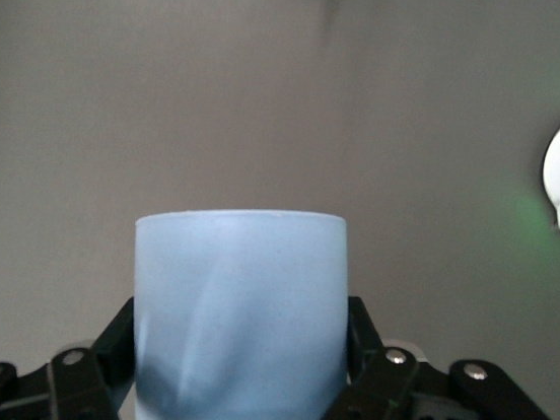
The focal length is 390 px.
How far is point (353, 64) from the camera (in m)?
0.476
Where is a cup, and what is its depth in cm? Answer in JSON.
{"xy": [241, 292], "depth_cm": 11.0}
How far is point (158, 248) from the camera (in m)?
0.122
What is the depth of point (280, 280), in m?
0.112
